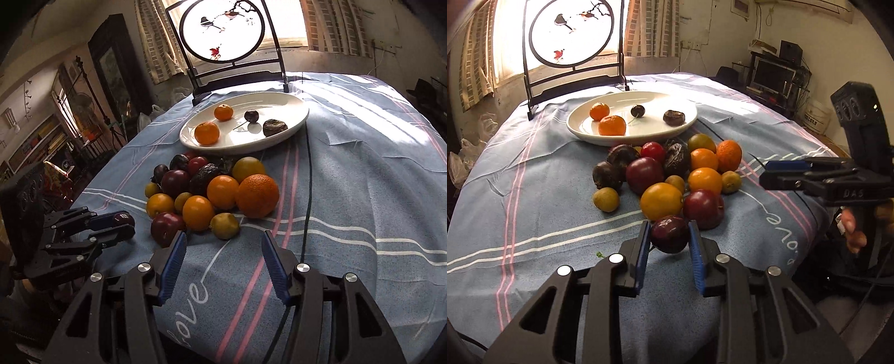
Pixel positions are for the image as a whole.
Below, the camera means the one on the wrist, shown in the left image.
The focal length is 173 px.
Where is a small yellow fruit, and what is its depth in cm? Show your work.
Position in the image: (224, 225)
Endpoints: (216, 214), (233, 237)
Apparent size = √((233 - 216)² + (237 - 214)²) = 29 px
Actual size ≈ 2.7 cm
Distance = focal length · actual size / apparent size = 173 · 2.7 / 29 = 16.1 cm
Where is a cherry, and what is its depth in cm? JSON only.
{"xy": [122, 218], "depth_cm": 17.1}
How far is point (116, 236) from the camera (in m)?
0.150
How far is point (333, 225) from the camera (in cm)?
13.1
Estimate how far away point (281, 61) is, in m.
0.430
